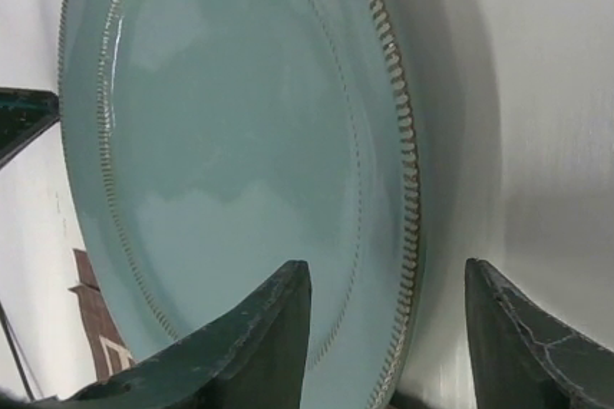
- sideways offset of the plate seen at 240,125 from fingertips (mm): 51 to the left
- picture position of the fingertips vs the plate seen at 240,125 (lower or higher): lower
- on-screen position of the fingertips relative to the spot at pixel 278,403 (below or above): above
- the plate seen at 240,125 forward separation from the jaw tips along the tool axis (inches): 2.9
